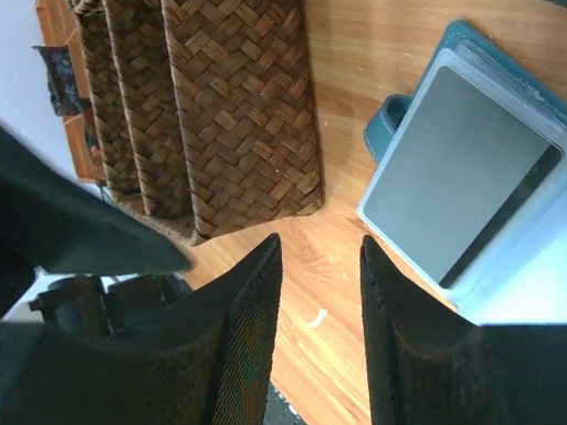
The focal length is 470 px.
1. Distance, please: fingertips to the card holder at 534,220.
76 millimeters
